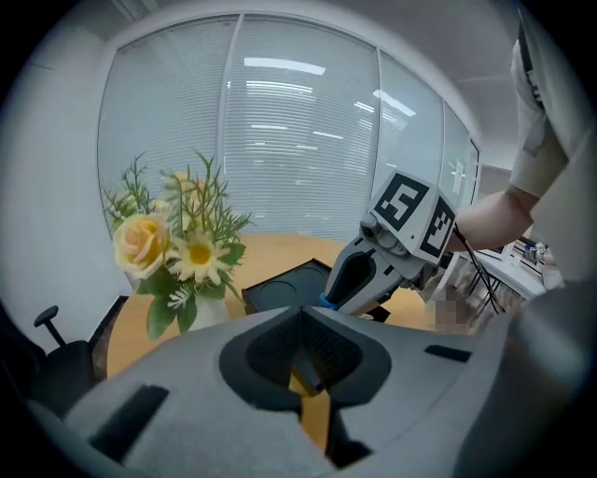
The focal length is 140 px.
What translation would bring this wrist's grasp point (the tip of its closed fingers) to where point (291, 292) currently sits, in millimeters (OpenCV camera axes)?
(-26, 76, 212)

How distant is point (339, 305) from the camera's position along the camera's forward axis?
17.7 centimetres

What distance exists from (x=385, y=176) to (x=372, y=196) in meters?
0.208

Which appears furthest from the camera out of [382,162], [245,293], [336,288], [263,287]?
[382,162]

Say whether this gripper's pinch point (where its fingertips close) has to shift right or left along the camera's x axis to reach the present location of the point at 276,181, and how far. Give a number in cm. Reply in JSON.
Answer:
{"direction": "left", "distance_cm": 14.9}

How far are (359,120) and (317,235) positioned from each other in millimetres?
904

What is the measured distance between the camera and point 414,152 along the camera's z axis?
3.145ft

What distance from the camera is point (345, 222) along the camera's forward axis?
3.546 feet

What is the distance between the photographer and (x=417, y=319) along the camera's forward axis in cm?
31.9

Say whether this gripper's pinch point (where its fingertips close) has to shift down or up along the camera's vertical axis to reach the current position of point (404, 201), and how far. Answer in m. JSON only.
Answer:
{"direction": "up", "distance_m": 0.092}

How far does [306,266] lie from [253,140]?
2.556ft

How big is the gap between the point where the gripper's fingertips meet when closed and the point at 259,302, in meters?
0.221

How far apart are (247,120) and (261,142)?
0.157 meters

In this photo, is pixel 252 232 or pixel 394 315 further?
pixel 252 232

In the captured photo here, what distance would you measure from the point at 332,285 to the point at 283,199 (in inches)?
30.75

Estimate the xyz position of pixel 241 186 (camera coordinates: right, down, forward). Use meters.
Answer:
(-0.356, -0.323, 0.801)

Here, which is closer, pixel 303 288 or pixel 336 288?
pixel 336 288

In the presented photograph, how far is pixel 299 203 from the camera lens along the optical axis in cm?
93.6

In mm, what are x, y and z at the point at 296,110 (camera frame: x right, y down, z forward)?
(-18, -780, 681)

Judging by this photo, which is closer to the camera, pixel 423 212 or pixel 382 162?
pixel 423 212

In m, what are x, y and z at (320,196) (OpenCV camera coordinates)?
(0.148, -0.292, 0.946)

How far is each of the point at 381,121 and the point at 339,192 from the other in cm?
67.4

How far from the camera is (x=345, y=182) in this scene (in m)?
0.944

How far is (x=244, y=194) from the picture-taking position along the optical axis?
82.6 cm

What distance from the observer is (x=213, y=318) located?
17.5 cm

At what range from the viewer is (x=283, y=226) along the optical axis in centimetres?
97.1

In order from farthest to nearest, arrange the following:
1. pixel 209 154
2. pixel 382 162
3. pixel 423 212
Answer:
pixel 382 162
pixel 209 154
pixel 423 212
